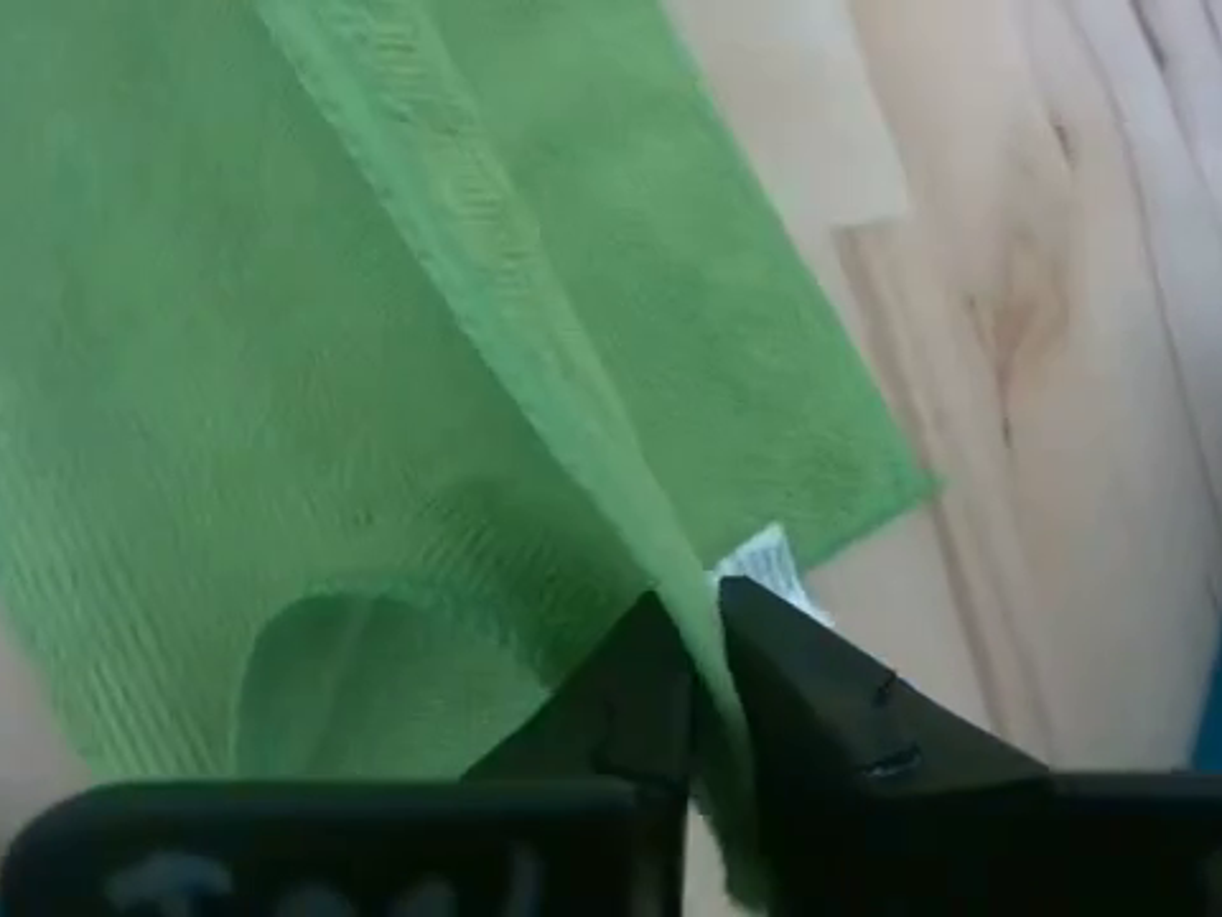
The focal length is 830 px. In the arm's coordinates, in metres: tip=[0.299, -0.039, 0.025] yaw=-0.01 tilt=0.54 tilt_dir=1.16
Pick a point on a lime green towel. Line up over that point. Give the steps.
Lime green towel: pixel (342, 317)
Where the gripper would land: (634, 594)
Offset right in the picture ≈ -0.051 m
Offset up in the picture ≈ 0.047 m
Picture right, in the arm's axes = (cos(yaw), sin(yaw)) = (cos(-0.01), sin(-0.01)) = (1.000, -0.010)
Picture up, in the arm's axes = (-sin(yaw), cos(yaw)) = (0.010, 1.000)
Move = offset right × picture right + offset up × picture up = -0.051 × (1.000, -0.010) + 0.047 × (0.010, 1.000) = (-0.051, 0.048) m
New position = tip + move = (0.299, -0.039) + (-0.051, 0.048) = (0.248, 0.009) m
Length of the move = √((-0.051)² + 0.048²) = 0.070 m
Already lined up (within 0.02 m)? 0.070 ≥ 0.02, so no
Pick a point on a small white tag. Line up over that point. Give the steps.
Small white tag: pixel (765, 551)
Where the gripper would land: (634, 594)
Offset right in the picture ≈ 0.026 m
Offset up in the picture ≈ 0.008 m
Picture right, in the arm's axes = (cos(yaw), sin(yaw)) = (cos(-0.01), sin(-0.01)) = (1.000, -0.010)
Picture up, in the arm's axes = (-sin(yaw), cos(yaw)) = (0.010, 1.000)
Move = offset right × picture right + offset up × picture up = 0.026 × (1.000, -0.010) + 0.008 × (0.010, 1.000) = (0.026, 0.008) m
New position = tip + move = (0.299, -0.039) + (0.026, 0.008) = (0.325, -0.031) m
Length of the move = √(0.026² + 0.008²) = 0.027 m
Already lined up (within 0.02 m)? 0.027 ≥ 0.02, so no
